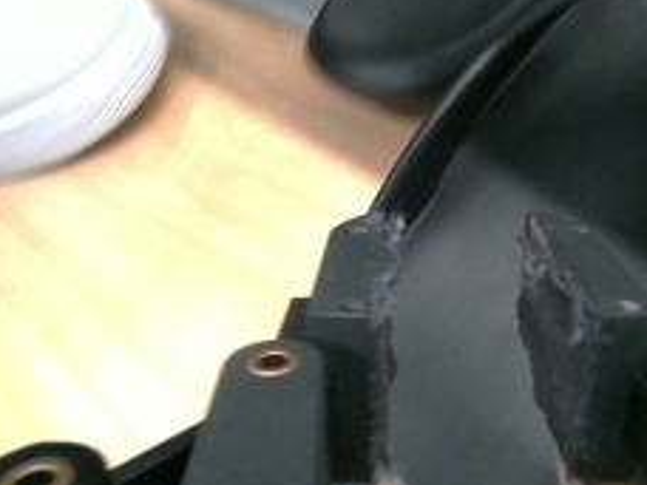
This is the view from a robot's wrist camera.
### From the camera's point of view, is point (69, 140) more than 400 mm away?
No

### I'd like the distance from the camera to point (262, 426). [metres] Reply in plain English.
In camera coordinates, point (262, 426) has a depth of 0.062 m.

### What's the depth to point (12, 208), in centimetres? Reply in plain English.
From the lens, point (12, 208) is about 29.2 cm away.

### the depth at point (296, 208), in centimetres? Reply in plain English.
Relative to the camera, point (296, 208) sits at a depth of 24.2 cm.

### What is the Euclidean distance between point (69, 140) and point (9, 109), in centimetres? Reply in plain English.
Straight-line distance, point (69, 140) to point (9, 109): 2.5 cm.

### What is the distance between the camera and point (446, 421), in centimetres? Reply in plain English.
From the viewpoint of this photo, point (446, 421) is 16.7 cm away.

